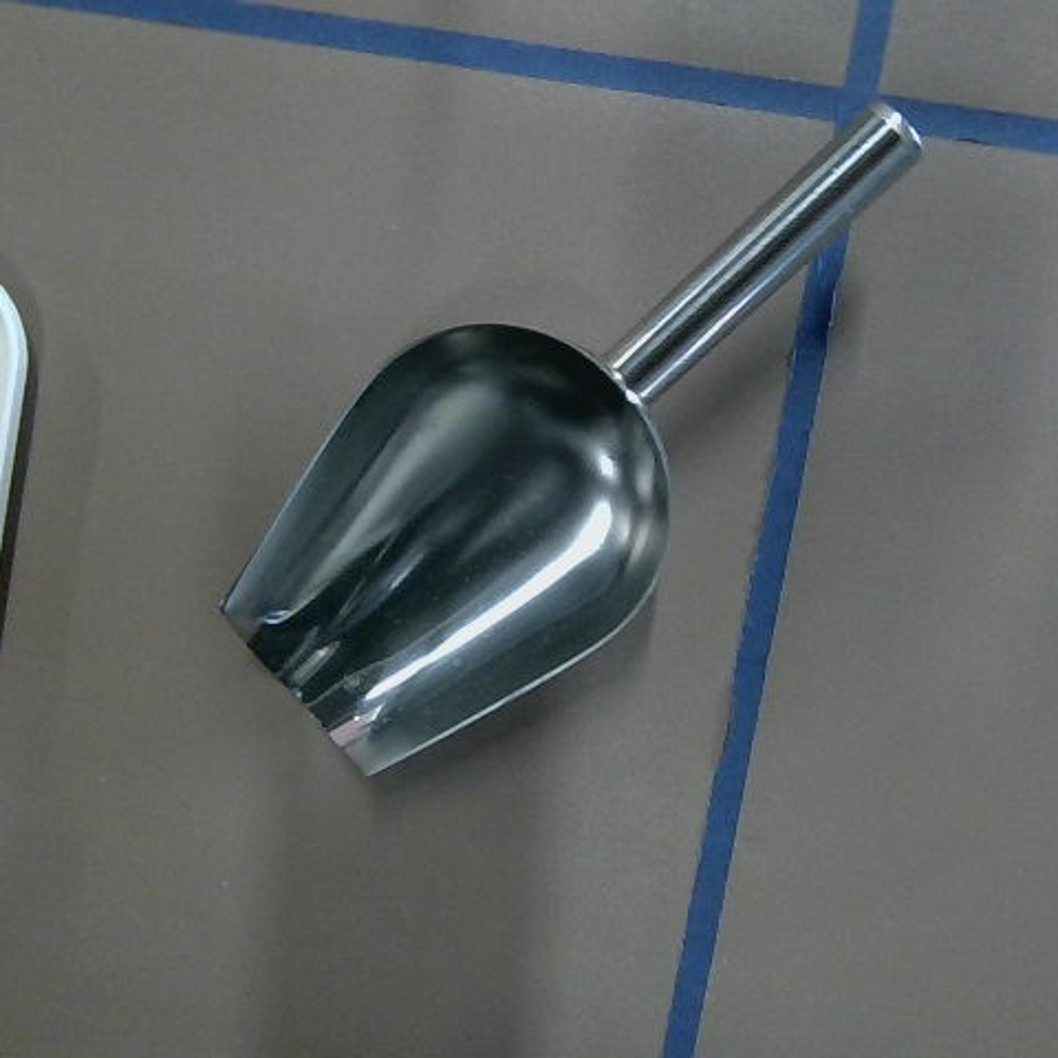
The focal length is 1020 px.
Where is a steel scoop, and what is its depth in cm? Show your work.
Location: (459, 530)
Endpoints: (281, 682), (918, 152)
Apparent size = √((918 − 281)² + (682 − 152)²) = 829 px
Physical size ≈ 21.8 cm
Distance from the camera = focal length × physical size ÷ apparent size = 1020 × 21.8 ÷ 829 = 26.8 cm
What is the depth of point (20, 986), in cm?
31.6
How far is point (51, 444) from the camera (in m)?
0.303
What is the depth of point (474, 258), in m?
0.293
